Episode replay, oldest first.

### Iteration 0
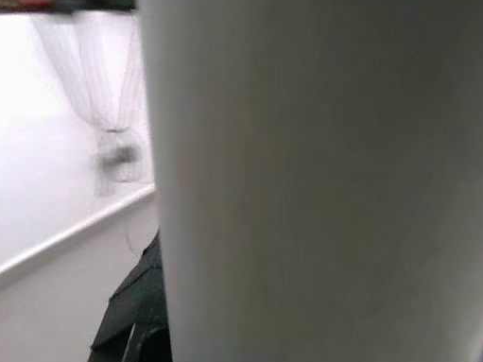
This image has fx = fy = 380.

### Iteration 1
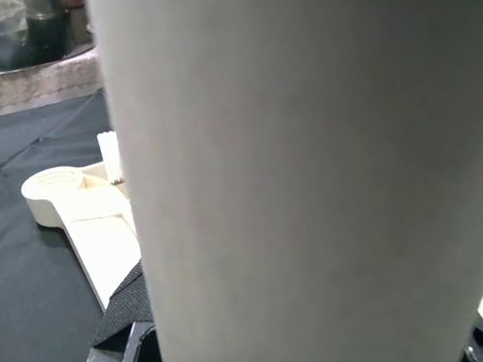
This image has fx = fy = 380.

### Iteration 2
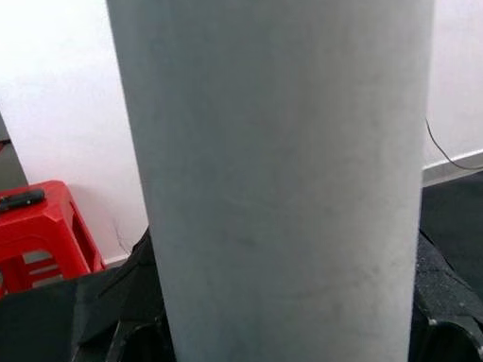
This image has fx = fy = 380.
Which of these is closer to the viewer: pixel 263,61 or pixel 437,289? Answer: Pixel 263,61 is nearer.
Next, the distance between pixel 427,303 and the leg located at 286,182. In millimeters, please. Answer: It's about 34 mm.
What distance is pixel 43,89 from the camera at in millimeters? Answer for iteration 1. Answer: Pixel 43,89 sits about 875 mm away.
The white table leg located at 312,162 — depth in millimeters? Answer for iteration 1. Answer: About 42 mm.
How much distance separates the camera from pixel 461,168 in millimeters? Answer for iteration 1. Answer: It's 42 mm away.
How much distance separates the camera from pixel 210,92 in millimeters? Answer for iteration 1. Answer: About 40 mm from the camera.
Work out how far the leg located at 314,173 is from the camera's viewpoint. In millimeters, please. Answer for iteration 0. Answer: About 44 mm from the camera.
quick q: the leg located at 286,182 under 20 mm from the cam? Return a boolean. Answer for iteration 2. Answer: false
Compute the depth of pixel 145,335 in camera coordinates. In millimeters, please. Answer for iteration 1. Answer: About 66 mm from the camera.
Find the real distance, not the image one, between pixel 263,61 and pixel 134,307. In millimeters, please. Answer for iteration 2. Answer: ~45 mm
